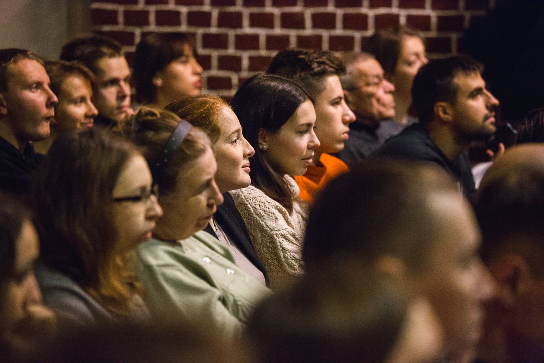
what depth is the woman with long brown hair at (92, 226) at About 175 cm.
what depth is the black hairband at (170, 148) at About 197 cm.
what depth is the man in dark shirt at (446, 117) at About 333 cm.
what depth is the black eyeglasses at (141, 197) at About 181 cm.
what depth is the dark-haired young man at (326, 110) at About 292 cm.
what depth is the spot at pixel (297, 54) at About 299 cm.
